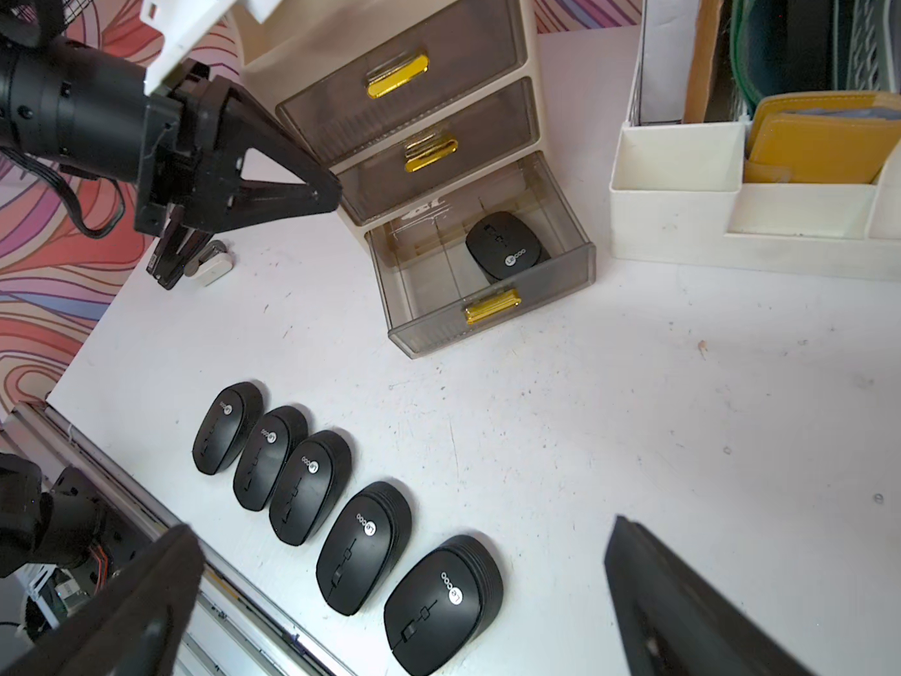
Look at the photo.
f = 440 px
Along where the gripper points, the separation between its tips and the drawer at [462, 48] is 31.3 centimeters.
The gold handle at [484, 309] is located 31.3 centimeters from the end effector's fingertips.
To line the gripper up with the drawer at [462, 48], it should move 3.5 centimeters right and 10.0 centimeters up.
